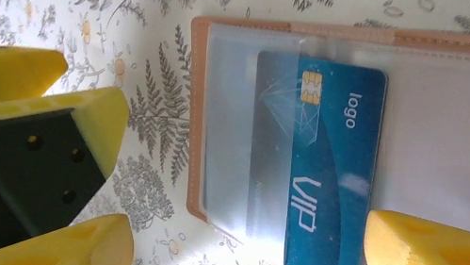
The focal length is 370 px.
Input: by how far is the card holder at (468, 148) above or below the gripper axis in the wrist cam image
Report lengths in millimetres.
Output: up 11
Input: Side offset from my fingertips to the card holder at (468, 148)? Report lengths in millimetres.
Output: right 65
